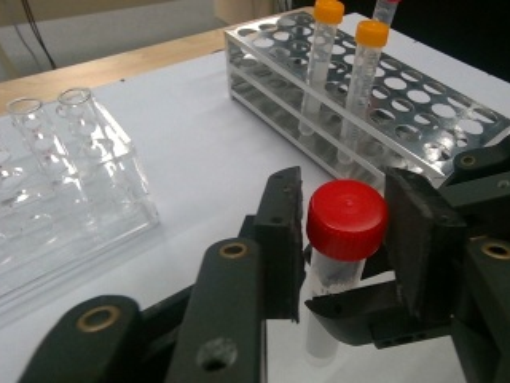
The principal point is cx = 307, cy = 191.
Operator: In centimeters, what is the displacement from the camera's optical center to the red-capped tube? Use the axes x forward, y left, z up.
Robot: (9.2, -1.0, -1.3)
